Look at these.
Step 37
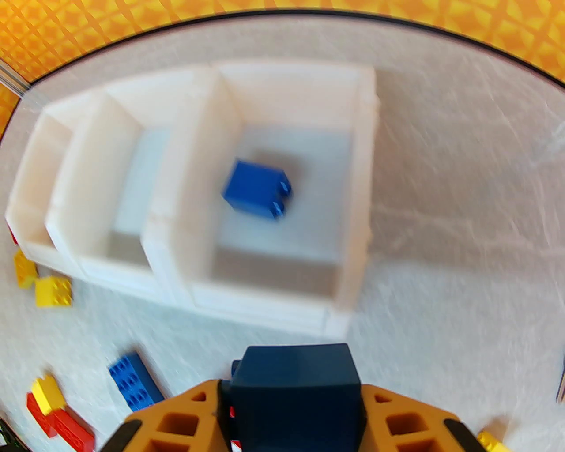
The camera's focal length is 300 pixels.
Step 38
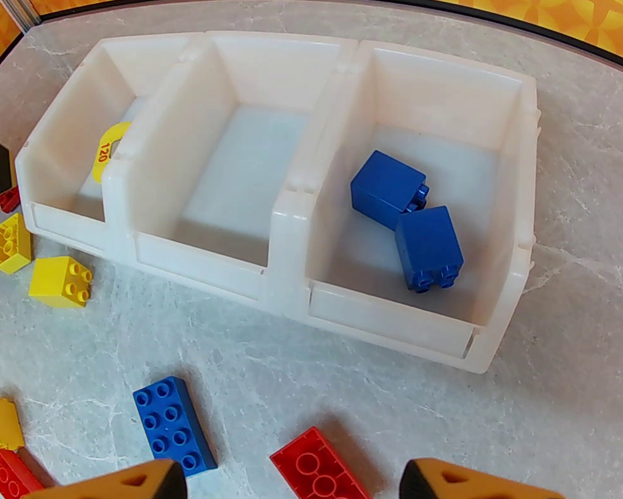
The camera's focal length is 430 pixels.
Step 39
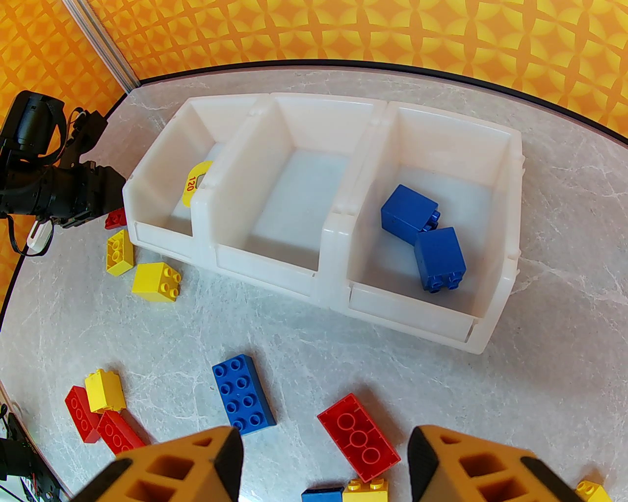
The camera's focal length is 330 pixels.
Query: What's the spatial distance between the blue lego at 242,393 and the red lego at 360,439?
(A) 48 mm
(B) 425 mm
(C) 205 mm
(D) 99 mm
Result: D
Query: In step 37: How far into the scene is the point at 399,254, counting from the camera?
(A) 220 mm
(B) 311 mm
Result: A
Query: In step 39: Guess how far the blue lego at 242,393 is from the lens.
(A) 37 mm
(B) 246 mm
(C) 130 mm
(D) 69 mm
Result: B
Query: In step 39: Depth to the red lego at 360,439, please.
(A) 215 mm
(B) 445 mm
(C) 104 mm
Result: A
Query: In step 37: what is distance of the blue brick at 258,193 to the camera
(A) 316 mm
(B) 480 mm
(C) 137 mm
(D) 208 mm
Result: D
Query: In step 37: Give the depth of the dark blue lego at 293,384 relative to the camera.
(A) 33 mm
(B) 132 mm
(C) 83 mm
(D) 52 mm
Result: C
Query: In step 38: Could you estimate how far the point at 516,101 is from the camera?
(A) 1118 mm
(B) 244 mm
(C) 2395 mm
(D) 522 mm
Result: B
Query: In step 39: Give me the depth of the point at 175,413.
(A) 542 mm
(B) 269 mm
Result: B
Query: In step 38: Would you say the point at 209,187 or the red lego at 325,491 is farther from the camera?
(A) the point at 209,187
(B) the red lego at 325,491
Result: A
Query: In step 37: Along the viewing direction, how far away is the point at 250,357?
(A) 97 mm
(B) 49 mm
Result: A
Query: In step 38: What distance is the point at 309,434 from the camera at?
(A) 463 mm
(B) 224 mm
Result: B
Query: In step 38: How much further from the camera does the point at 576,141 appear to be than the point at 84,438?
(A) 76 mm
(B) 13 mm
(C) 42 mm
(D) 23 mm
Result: C
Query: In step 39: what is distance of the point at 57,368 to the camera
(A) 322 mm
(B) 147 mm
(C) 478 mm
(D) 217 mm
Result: A
